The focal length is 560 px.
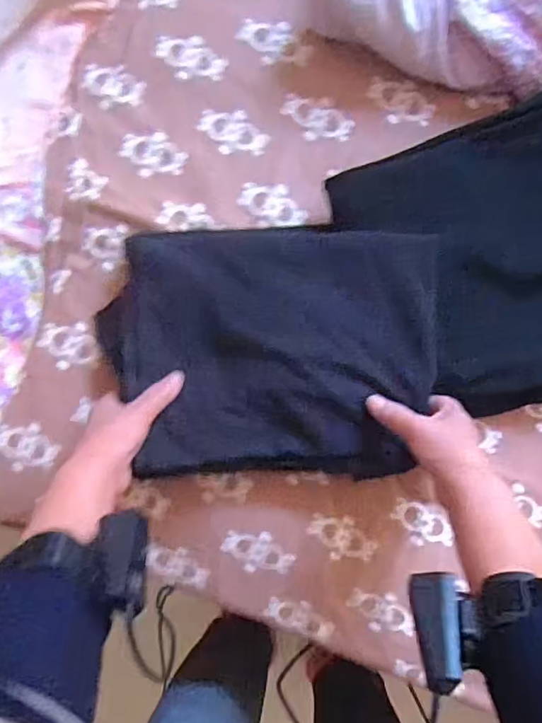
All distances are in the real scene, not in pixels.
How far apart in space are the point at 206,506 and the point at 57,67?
1.658 feet

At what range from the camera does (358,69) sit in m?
0.629

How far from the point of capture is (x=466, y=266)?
57.4 cm

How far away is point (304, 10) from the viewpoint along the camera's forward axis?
2.047ft

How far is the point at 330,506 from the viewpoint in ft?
2.047

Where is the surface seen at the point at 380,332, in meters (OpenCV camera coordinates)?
(0.111, -0.030, 0.572)

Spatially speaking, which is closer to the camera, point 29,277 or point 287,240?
point 287,240

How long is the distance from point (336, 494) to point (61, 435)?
30.8cm

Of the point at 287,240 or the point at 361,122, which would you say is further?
the point at 361,122

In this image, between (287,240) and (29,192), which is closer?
(287,240)

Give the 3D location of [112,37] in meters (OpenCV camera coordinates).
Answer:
(-0.173, -0.353, 0.616)

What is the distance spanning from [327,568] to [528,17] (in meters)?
0.610

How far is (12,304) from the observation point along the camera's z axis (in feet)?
2.026

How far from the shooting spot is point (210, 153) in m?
0.623

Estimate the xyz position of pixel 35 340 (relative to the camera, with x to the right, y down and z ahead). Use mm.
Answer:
(-256, -23, 614)

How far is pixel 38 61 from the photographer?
24.05 inches

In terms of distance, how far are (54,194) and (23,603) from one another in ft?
1.410

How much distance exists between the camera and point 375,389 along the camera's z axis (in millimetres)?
573

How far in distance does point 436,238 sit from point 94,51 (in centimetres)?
42.2

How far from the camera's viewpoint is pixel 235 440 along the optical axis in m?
0.579

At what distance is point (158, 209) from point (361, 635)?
519mm
